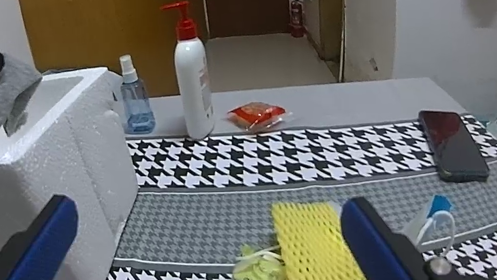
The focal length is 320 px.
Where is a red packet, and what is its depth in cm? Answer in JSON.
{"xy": [258, 114], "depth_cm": 47.7}
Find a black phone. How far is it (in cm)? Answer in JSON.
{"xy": [453, 143], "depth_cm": 34.6}
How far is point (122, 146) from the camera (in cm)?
35.0
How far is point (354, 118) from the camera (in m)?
0.47
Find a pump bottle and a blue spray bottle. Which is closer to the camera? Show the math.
Pump bottle: at (192, 85), depth: about 44.5 cm
Blue spray bottle: at (135, 101), depth: about 50.6 cm
Depths: 44.5 < 50.6
Closer to the camera: pump bottle
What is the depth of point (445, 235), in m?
0.24
